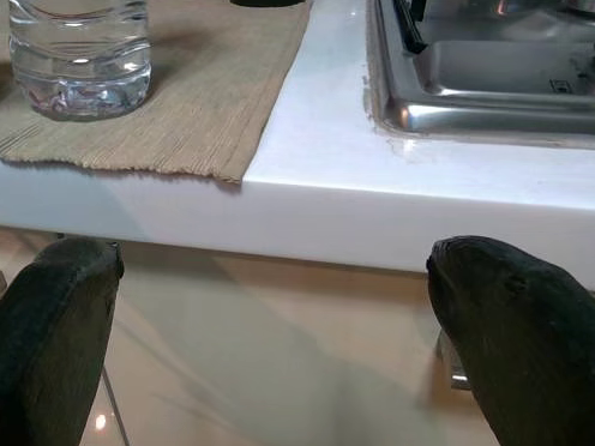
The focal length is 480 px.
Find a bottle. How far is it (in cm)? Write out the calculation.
Pixel: (80, 64)
Endpoints: (11, 28), (147, 25)
Size in the image = sqrt((147 - 11)^2 + (28 - 25)^2) = 136 px
Actual size: about 6.3 cm
Distance from the camera = focal length * actual size / size in the image = 480 * 6.3 / 136 = 22.2 cm
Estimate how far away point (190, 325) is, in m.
0.255
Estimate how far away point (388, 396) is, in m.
0.251
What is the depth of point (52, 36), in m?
0.207
